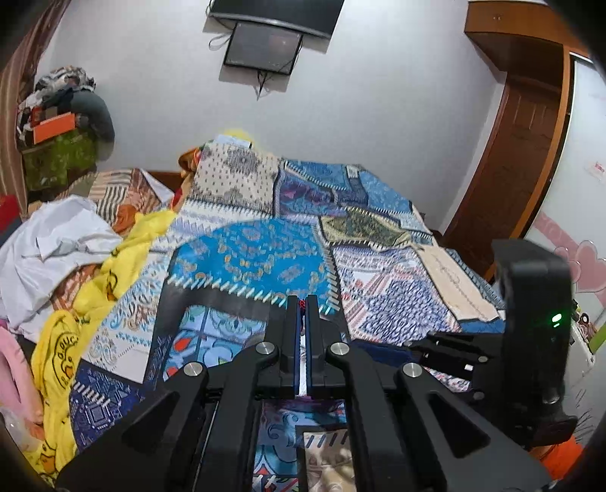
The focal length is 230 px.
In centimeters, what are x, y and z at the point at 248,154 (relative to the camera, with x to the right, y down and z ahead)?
(-15.3, -24.6, 59.6)

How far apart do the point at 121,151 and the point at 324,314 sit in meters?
1.641

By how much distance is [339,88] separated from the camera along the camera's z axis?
121.6 cm

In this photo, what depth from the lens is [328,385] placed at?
65mm

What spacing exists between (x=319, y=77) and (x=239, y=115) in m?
0.544

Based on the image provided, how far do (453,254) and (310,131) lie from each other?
47.07 inches

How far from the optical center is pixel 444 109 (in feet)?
4.529

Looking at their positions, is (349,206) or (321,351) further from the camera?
(349,206)

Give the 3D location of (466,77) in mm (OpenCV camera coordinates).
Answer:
(1366, -1407, 1202)

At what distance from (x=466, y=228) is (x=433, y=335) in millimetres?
2179

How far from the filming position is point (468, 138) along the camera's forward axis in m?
1.568

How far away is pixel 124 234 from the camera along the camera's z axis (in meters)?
0.566

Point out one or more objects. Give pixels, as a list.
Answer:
- red cord bracelet [302,304]

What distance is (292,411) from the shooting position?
0.541ft

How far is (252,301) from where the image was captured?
25.2 centimetres

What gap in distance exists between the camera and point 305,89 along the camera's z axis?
119.3cm

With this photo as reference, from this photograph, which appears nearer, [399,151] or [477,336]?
[477,336]

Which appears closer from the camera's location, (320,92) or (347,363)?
(347,363)
